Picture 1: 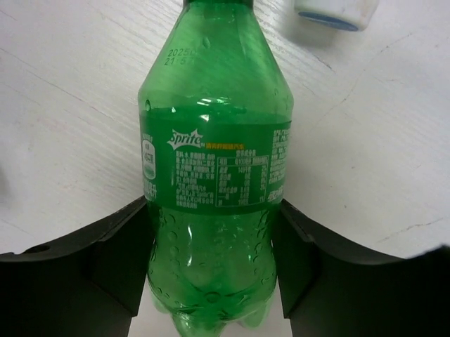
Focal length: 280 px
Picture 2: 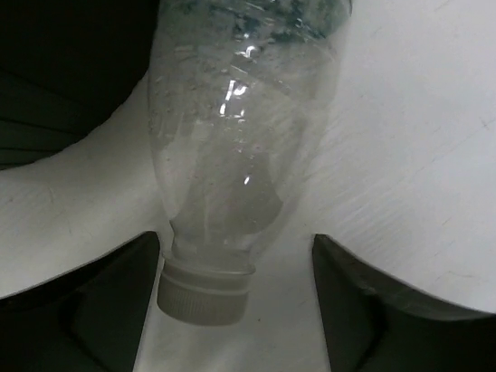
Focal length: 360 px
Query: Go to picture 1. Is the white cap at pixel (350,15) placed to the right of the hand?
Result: Yes
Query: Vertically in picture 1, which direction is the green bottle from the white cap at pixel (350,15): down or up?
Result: Down
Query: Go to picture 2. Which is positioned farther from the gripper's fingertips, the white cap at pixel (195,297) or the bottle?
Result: The bottle
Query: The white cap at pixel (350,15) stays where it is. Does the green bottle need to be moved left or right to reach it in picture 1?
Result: Right
